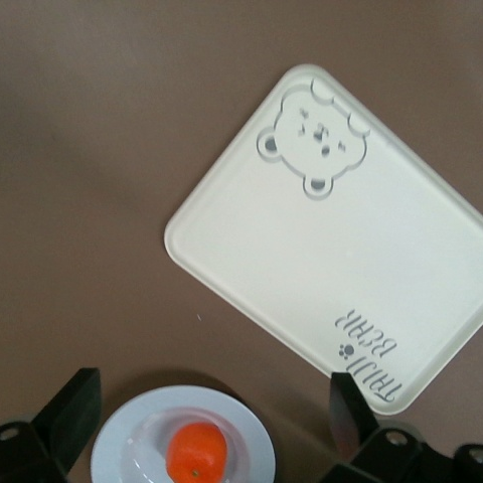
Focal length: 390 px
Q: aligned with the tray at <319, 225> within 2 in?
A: No.
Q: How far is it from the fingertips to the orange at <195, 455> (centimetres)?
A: 32.4
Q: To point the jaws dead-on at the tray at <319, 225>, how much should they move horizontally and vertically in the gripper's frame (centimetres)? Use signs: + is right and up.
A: (10.2, 6.0)
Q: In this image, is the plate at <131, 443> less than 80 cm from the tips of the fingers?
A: Yes.
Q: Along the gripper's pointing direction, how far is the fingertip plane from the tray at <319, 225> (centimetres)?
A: 29.7
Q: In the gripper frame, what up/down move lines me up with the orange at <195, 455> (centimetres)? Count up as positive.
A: -19.6
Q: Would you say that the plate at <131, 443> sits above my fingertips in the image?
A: No.
